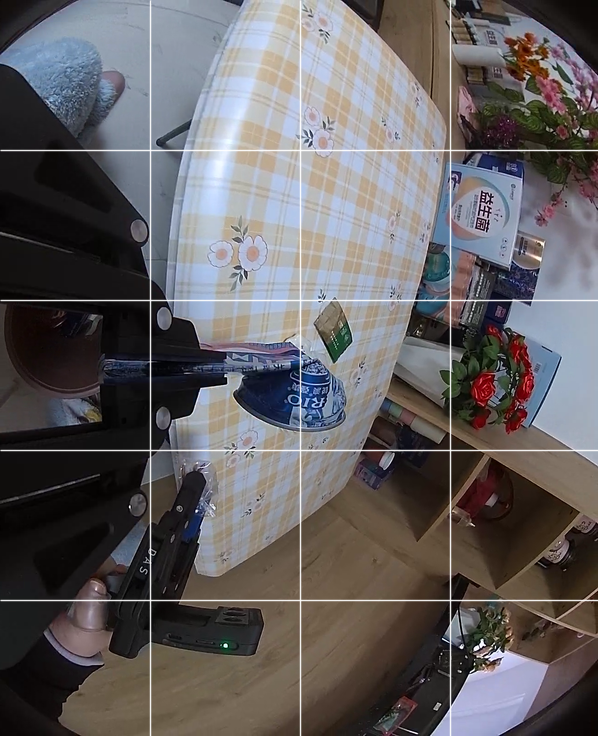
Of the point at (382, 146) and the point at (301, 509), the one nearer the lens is the point at (382, 146).
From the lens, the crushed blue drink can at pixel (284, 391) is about 12.9 cm away.
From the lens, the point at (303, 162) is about 26.1 cm away.
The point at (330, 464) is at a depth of 70.6 cm.
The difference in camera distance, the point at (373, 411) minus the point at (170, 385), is 68.2 cm.
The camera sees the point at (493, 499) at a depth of 74.2 cm.
